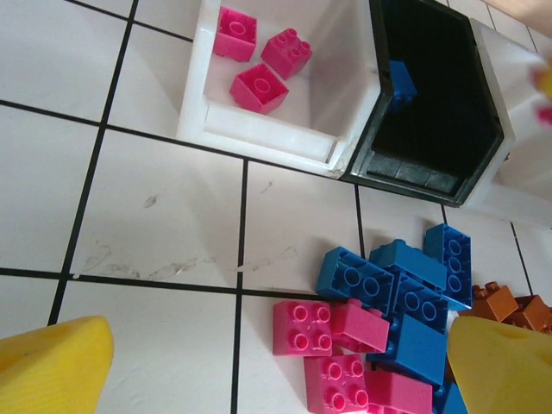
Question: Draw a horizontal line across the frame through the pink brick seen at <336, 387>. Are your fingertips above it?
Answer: Yes.

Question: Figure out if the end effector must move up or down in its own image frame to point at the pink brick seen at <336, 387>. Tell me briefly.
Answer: Direction: down.

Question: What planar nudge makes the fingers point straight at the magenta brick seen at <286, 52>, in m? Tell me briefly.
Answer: Adjust 0.008 m right and 0.063 m up.

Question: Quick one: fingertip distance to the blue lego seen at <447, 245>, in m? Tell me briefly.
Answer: 0.236 m, roughly.

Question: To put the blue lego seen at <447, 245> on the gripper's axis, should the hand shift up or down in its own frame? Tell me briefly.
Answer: You'd move down.

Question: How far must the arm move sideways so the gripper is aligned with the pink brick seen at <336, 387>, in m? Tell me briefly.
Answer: Roughly 0.035 m right for the pink brick seen at <336, 387>.

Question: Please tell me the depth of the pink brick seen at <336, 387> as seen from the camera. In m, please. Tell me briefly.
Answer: 0.201 m from the camera.

